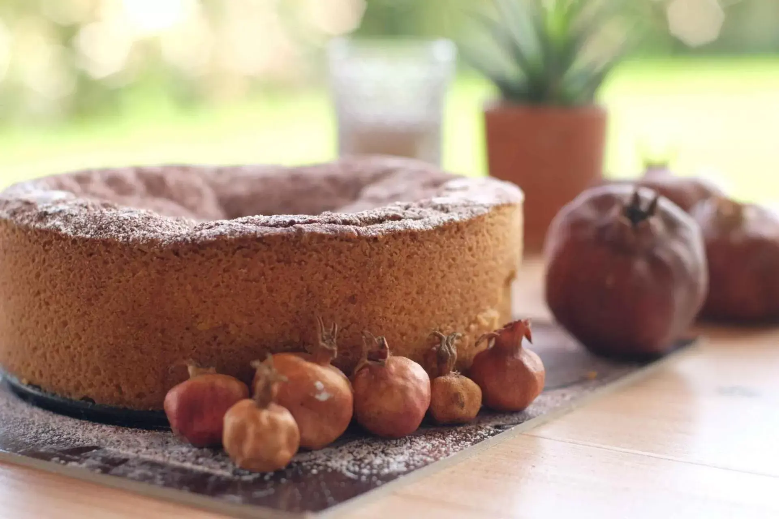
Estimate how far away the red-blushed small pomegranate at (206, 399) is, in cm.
77.9
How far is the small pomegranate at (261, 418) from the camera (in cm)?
75.6
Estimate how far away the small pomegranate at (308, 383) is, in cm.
77.8
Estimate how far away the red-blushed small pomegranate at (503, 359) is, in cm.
83.0
